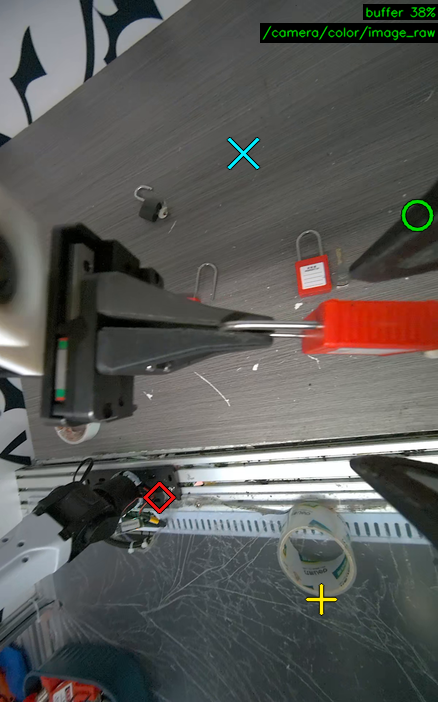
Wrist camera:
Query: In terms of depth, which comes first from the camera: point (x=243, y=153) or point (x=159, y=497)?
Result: point (x=243, y=153)
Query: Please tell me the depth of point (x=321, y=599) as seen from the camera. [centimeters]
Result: about 34.8 centimetres
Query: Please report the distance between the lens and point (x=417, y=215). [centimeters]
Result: about 6.2 centimetres
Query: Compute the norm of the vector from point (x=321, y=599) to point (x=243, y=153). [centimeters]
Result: about 65.8 centimetres
